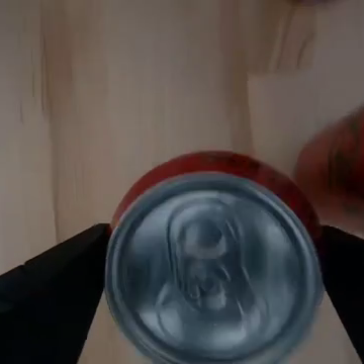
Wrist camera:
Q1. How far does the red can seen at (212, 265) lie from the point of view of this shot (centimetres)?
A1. 9

